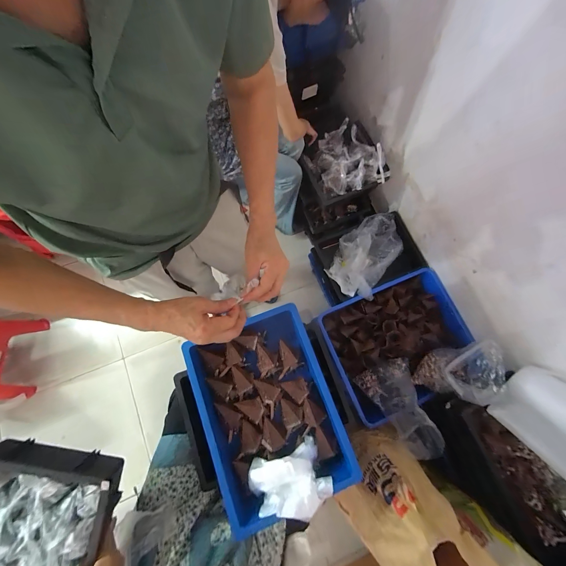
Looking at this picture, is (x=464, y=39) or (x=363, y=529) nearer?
(x=464, y=39)

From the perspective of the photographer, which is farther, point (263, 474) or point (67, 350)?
point (67, 350)

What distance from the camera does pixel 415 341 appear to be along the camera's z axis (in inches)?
41.89

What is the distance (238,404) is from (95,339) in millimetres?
1046

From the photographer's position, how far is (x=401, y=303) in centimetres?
110.0

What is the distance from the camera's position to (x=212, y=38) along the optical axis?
251 mm

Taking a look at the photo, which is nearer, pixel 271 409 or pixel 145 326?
pixel 145 326

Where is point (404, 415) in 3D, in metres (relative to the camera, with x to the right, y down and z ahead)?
(0.433, 0.475, 0.874)

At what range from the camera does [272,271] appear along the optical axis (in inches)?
16.02

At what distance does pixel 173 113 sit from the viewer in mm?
261

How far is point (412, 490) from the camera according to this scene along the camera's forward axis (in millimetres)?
646

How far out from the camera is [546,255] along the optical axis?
2.371 feet

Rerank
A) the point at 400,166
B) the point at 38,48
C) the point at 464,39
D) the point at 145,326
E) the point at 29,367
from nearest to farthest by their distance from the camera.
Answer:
the point at 38,48
the point at 145,326
the point at 464,39
the point at 400,166
the point at 29,367

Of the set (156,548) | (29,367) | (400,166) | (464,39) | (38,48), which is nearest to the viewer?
(38,48)

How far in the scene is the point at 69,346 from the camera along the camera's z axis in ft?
3.987

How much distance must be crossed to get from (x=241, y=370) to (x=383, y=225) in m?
0.869

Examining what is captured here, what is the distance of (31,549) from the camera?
488mm

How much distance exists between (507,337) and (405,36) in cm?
108.6

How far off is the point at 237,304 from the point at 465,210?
0.938 metres

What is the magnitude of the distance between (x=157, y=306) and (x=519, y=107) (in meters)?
1.009

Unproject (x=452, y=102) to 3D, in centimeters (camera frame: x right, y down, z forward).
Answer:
(53.3, -56.8, 76.9)

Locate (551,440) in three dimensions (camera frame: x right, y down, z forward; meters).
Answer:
(0.766, 0.449, 0.696)

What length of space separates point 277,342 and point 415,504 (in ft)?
1.677
